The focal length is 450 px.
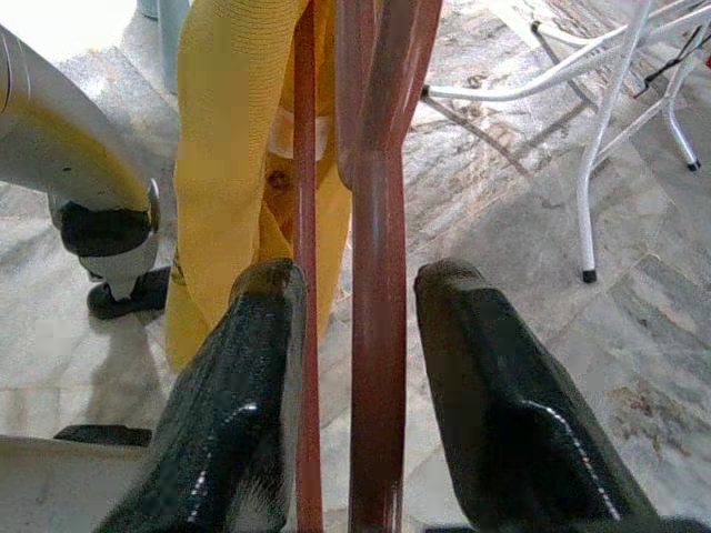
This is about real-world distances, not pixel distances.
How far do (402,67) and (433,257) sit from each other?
2.812ft

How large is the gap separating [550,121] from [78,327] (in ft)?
3.75

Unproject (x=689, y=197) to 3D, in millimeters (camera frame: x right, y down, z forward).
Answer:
(868, -162, 1164)

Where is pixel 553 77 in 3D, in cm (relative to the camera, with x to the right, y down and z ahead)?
(39.5, -36.2, 89.1)

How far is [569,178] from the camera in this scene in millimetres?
1097

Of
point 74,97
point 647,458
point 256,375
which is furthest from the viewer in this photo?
point 647,458

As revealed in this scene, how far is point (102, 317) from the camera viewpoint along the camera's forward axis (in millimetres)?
722

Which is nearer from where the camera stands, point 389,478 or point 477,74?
point 389,478

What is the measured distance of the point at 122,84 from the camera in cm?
92.5

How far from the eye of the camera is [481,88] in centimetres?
114.6

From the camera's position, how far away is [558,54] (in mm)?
1265

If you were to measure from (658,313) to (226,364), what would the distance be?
1169 mm

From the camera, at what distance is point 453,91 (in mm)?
1045

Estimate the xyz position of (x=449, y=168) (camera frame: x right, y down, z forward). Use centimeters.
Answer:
(21.5, -20.8, 102.7)

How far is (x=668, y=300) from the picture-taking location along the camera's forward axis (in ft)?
3.34

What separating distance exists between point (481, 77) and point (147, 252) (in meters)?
0.98

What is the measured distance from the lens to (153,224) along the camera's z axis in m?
0.48

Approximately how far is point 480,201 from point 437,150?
155 mm

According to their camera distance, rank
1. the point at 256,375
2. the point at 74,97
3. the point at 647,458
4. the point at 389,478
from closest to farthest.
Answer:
1. the point at 256,375
2. the point at 389,478
3. the point at 74,97
4. the point at 647,458

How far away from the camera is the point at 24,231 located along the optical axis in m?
0.77

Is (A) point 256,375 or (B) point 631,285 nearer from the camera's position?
(A) point 256,375

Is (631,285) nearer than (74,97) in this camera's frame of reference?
No

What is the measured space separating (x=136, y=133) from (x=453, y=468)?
96.8cm
